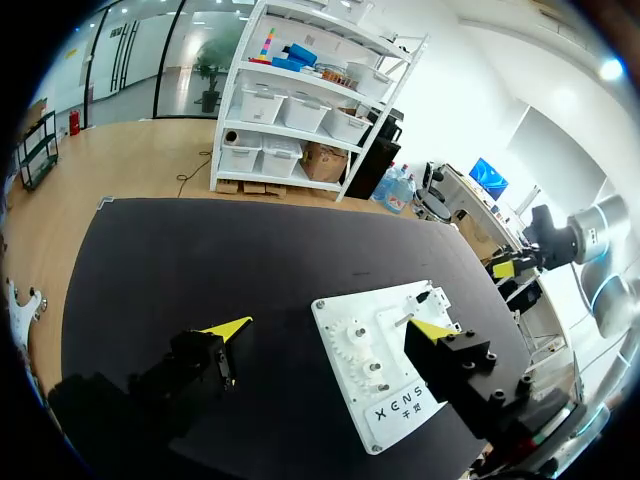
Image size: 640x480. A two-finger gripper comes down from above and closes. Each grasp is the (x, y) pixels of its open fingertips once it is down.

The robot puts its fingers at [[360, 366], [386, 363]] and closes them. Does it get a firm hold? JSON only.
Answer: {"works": true}

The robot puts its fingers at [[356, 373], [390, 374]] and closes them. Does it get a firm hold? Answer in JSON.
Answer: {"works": false, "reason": "slips"}

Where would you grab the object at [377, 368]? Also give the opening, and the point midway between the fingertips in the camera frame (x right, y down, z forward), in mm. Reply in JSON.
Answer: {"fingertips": [[357, 366], [389, 366]], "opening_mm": 55, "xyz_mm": [63, 173, 258]}

